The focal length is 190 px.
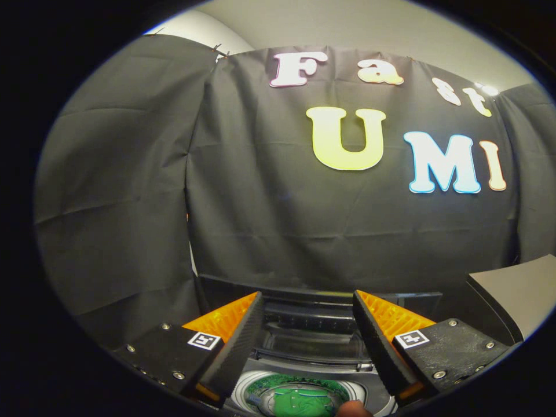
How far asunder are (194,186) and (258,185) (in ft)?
0.802

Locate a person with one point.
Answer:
[354, 409]

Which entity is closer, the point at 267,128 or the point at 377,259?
the point at 377,259

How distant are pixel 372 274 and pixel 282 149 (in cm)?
65.0

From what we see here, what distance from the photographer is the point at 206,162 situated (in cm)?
66.9

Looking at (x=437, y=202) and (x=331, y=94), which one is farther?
(x=331, y=94)

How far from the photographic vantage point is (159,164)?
561mm

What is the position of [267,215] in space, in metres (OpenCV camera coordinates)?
(-0.040, 0.030, 0.692)

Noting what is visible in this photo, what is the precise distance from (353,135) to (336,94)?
0.246 meters

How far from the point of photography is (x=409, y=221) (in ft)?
1.977

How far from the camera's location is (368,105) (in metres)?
0.631

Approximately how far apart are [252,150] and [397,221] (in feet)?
2.088

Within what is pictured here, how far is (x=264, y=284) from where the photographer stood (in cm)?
67.8

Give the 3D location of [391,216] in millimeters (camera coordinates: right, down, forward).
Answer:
(424, 31, 624)

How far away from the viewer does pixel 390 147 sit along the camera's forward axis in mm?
627

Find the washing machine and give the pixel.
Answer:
(313, 347)

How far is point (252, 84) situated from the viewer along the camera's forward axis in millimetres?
669

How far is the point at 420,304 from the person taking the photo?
0.158m
